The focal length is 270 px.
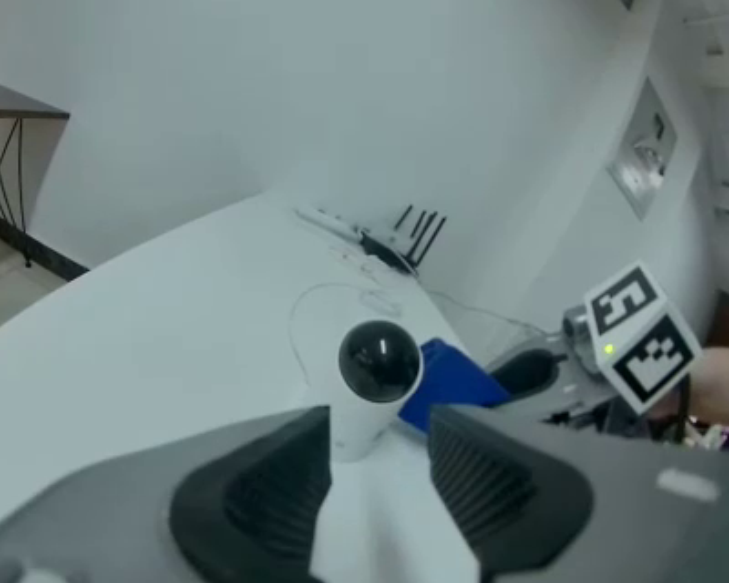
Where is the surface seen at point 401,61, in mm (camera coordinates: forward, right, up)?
(804, 136, 839)

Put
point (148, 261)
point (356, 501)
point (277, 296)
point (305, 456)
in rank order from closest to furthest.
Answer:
point (305, 456) → point (356, 501) → point (148, 261) → point (277, 296)

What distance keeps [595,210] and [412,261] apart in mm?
868

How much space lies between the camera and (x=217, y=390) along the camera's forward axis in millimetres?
207

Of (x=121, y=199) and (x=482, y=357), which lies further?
(x=482, y=357)

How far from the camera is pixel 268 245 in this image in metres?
0.526

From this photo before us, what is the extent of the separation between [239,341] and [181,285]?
0.105 meters

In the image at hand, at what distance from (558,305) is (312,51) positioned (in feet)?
4.820

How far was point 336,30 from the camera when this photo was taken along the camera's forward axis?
0.724 metres

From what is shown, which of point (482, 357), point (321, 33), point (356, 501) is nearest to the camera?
point (356, 501)

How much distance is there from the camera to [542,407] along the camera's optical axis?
18.6 cm

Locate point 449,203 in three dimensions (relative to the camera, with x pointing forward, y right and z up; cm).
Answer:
(108.2, 35.5, 36.8)

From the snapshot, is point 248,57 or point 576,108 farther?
point 576,108

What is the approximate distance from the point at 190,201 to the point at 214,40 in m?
0.600

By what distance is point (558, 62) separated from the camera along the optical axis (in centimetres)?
82.3

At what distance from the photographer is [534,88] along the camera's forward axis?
2.889 feet

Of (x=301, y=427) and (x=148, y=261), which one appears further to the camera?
(x=148, y=261)

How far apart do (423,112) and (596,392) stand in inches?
41.73

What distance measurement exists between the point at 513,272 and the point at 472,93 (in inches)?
30.85

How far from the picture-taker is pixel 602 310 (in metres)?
0.176

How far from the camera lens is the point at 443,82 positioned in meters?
0.856

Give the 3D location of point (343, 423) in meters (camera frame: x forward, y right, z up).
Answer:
(0.195, -0.016, -0.099)

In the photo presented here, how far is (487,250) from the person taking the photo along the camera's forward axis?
1.207 m
